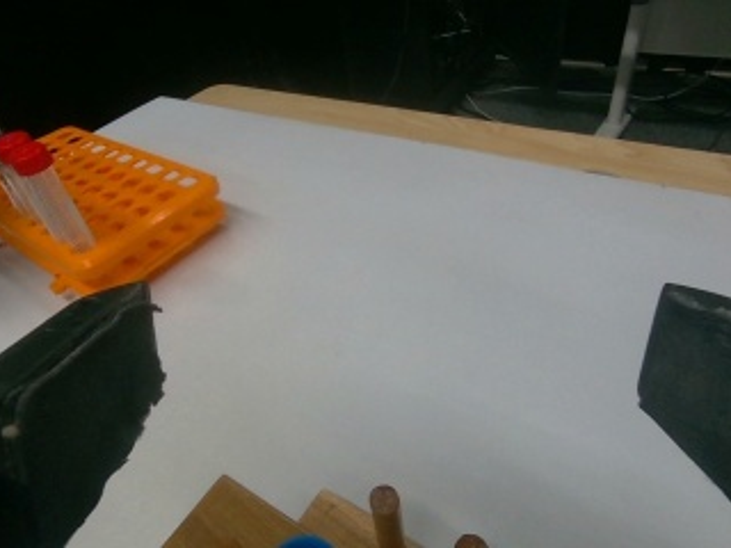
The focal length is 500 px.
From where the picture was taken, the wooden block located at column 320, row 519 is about 20.6 centimetres away.
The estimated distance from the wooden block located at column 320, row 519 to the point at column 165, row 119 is 53.0 centimetres.
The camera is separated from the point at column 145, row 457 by 25.4 centimetres.
